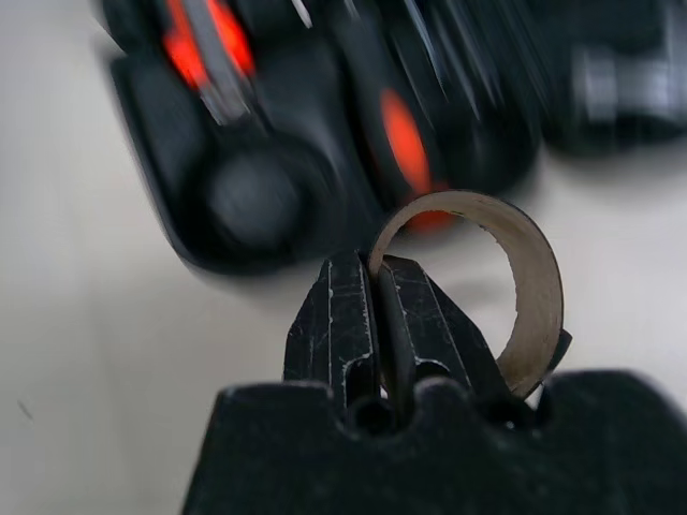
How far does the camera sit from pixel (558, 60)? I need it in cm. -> Around 16.7 cm.
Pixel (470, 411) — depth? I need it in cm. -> I'd estimate 5.7 cm.
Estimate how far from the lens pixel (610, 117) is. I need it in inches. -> 6.5 in.
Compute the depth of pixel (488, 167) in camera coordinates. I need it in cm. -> Its depth is about 16.2 cm.
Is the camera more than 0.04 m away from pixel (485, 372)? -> yes
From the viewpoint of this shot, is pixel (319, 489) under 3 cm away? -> no
